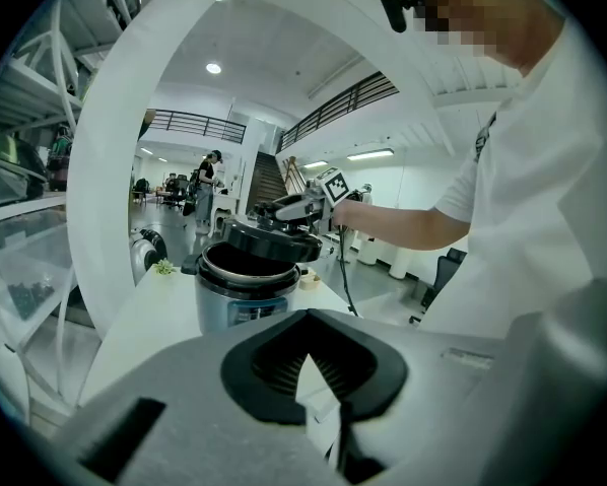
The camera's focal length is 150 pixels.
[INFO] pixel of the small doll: not in view
[INFO] depth of the railed mezzanine located at x=337, y=99: 286 centimetres
